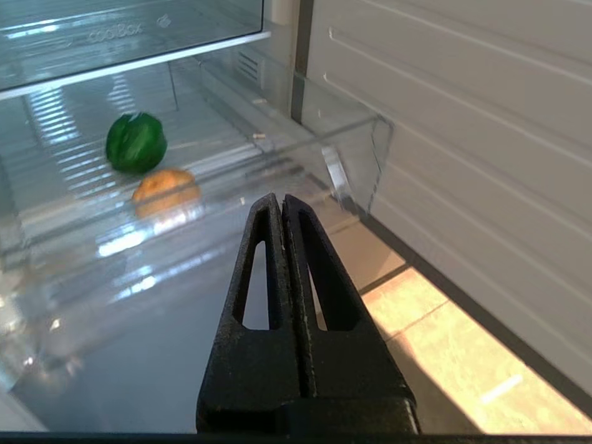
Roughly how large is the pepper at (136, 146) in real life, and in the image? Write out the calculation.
Physical size ≈ 8.2 cm
Endpoints: (136, 113), (136, 173)
Size in pixels = 173 - 113 = 60 px
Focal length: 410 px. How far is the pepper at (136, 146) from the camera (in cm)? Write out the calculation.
Depth = focal length · physical size / size in pixels = 410 · 8.2 / 60 = 56.0 cm
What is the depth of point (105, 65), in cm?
50.2
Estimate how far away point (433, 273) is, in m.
0.474
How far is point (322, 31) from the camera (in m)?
0.489
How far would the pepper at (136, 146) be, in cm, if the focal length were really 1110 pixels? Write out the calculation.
Depth = focal length · physical size / size in pixels = 1110 · 8.2 / 60 = 151.7 cm
